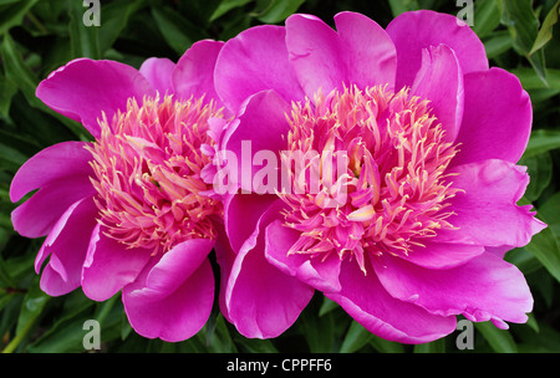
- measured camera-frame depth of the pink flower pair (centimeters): 36.2
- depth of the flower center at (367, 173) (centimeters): 35.8
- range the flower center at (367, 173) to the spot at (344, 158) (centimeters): 1.2
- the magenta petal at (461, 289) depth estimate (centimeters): 36.8
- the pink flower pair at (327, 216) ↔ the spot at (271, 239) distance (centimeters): 2.5
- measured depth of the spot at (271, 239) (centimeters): 36.3
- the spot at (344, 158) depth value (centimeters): 35.9
